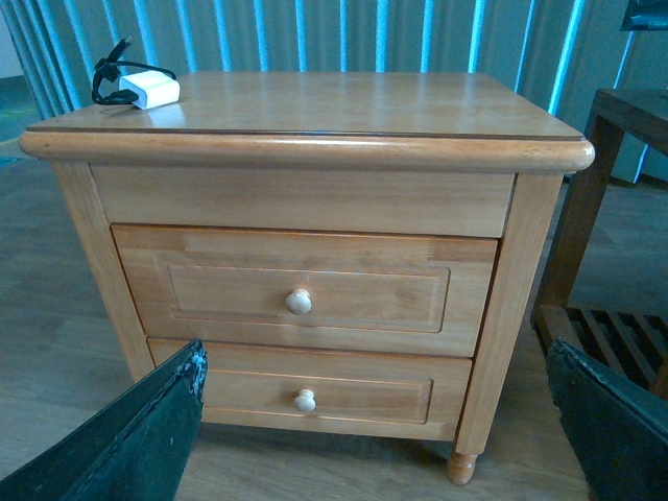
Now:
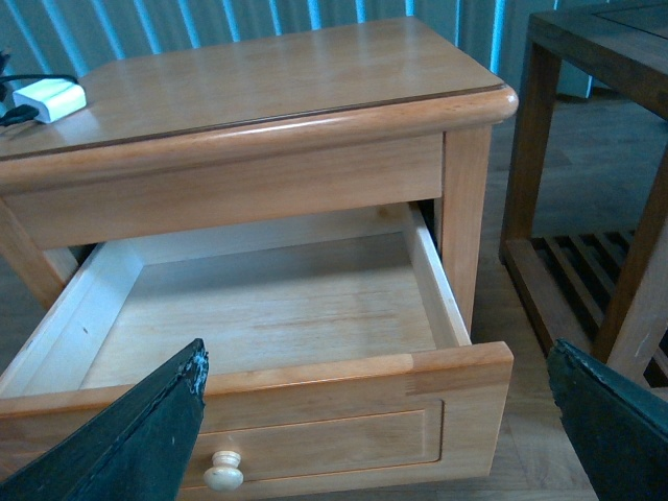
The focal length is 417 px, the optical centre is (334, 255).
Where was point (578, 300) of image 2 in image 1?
hidden
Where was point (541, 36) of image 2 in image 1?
[607, 109]
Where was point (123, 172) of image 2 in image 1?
[207, 160]
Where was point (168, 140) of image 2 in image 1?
[256, 137]
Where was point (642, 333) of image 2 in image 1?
out of view
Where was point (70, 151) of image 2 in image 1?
[164, 134]
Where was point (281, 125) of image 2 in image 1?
[364, 141]
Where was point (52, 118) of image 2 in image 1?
[148, 105]
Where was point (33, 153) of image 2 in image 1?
[130, 130]
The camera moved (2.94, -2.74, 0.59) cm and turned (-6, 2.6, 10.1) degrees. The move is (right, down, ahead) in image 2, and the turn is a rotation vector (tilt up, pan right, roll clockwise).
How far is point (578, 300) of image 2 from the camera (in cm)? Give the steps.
Same point in image 1: hidden, so can't triangulate
Depth ~ 69.8 cm
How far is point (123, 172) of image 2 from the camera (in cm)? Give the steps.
Same point in image 1: (207, 160)
Lens distortion: small
With the camera's turn undone = (207, 160) rotated by (6, -2.6, -10.1) degrees = (163, 138)
Parallax in x = 163 - 123 = 40 px
Pixels from centre = 163 - 334 = -171 px
Depth = (focal length * move right - pixels from centre * move ahead) / parallax = (417 * 2.94 - (-171) * 0.59) / 40 = (1225.98 - (-100.89)) / 40 = 1326.87 / 40 = 33.2 cm
